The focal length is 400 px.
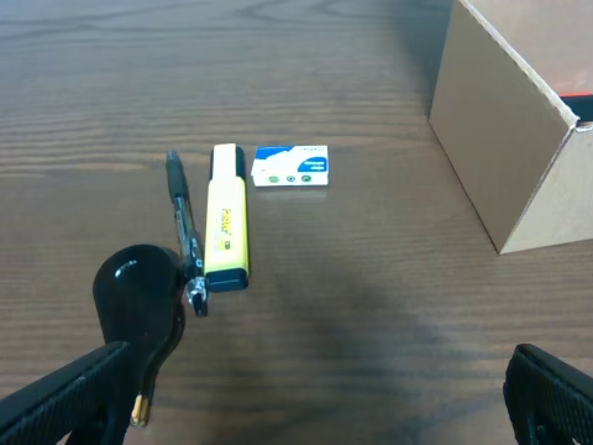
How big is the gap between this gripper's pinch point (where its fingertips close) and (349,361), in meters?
0.122

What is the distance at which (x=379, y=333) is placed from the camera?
0.710 ft

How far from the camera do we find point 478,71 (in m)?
0.231

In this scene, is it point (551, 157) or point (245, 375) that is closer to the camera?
point (551, 157)

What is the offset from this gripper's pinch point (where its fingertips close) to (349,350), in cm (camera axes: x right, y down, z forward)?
(2.4, 3.4, 11.7)

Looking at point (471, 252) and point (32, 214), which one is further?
point (32, 214)

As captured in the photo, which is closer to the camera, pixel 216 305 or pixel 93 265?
pixel 216 305

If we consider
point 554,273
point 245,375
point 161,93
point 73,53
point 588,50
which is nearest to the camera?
point 245,375

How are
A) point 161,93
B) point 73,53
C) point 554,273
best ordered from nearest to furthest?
1. point 554,273
2. point 161,93
3. point 73,53

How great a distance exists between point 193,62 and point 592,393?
41.3 cm

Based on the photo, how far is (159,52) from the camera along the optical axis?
0.417 meters

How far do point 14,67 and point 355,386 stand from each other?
0.449 metres

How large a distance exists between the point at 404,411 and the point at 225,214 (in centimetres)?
15.1

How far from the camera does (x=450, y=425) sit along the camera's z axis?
185 millimetres

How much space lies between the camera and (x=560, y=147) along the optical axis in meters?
0.175

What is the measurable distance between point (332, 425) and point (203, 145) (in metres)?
0.226

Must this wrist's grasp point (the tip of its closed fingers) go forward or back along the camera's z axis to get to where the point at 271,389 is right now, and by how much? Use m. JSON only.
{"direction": "forward", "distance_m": 0.108}

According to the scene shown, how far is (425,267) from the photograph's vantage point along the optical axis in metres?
0.239

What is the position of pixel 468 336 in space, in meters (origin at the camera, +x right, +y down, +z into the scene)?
(0.093, 0.062, 0.211)

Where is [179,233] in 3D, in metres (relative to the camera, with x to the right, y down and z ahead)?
(-0.073, 0.007, 0.258)

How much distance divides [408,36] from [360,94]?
4.53 inches

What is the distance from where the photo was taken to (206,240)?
0.246m

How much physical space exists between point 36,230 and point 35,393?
0.250 metres

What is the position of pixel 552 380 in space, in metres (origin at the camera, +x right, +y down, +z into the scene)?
(0.050, 0.031, 0.074)

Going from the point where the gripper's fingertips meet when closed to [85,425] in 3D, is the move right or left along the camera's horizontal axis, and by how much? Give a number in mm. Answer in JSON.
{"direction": "left", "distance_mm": 47}

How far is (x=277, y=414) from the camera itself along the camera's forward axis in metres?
0.195

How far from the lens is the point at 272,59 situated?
39.6cm
